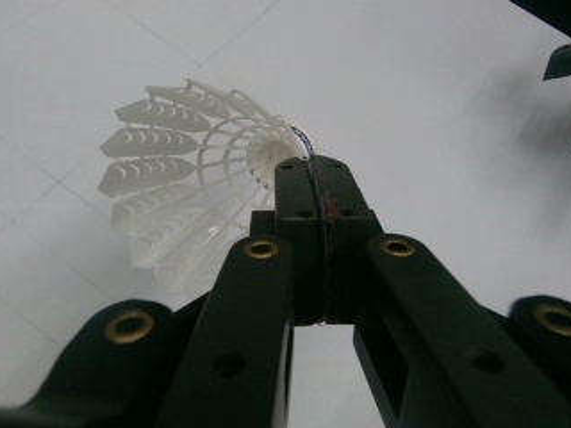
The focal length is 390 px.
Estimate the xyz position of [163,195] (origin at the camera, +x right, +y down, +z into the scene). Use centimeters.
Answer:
(-5.4, -0.8, 17.1)

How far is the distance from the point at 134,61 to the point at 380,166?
18.0 centimetres

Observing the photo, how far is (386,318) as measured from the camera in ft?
0.231

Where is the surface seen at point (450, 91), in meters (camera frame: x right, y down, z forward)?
(0.134, -0.099, 0.311)

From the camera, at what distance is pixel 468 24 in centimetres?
35.3

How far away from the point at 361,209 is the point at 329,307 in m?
0.025

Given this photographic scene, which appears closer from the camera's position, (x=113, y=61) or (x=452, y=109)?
(x=113, y=61)

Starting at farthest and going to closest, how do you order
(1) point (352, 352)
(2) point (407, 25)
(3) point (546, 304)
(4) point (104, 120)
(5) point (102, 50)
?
(2) point (407, 25), (5) point (102, 50), (4) point (104, 120), (1) point (352, 352), (3) point (546, 304)

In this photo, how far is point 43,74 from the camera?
23.9cm

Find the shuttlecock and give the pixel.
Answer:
(177, 170)

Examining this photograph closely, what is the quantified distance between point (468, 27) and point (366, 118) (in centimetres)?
16.3

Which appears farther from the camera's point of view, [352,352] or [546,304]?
[352,352]

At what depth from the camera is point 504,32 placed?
35.7cm

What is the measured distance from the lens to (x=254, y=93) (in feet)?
0.881

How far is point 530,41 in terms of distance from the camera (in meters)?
0.360

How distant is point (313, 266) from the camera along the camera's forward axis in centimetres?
9.0

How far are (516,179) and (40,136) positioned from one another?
0.322m

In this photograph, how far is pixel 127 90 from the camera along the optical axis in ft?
0.812
